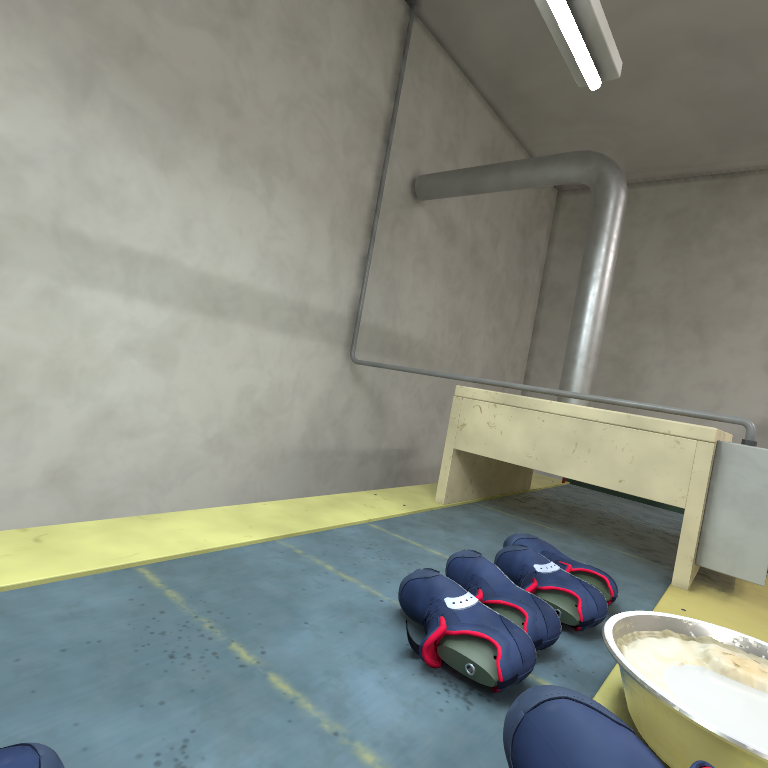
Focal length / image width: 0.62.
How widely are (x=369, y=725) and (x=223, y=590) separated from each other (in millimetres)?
367

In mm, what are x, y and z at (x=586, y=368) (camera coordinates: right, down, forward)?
(744, -57, 1778)

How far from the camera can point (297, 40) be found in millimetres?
1744

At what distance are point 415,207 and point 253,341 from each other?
114.7cm

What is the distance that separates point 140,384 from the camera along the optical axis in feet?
4.875

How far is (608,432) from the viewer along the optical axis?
138.1cm

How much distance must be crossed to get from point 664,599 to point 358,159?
74.46 inches

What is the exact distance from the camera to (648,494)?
4.276 ft

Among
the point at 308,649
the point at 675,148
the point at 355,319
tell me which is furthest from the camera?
the point at 675,148

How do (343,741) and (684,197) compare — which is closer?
(343,741)

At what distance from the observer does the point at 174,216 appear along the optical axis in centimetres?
149.3

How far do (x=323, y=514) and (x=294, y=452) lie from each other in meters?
0.721

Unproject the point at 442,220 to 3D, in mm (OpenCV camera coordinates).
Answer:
(314, -879, 2600)

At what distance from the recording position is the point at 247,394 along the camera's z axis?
179.4cm

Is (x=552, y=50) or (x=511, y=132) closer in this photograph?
(x=552, y=50)

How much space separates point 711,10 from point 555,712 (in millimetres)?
2604

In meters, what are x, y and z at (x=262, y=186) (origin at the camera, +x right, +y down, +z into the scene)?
(-0.431, -0.701, 1.718)

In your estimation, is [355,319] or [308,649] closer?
[308,649]

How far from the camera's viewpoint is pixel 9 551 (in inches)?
31.90

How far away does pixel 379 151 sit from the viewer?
215.1 cm

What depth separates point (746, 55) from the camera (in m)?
2.107

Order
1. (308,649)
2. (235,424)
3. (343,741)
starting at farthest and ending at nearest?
(235,424) → (308,649) → (343,741)

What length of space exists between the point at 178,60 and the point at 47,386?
1.020 metres
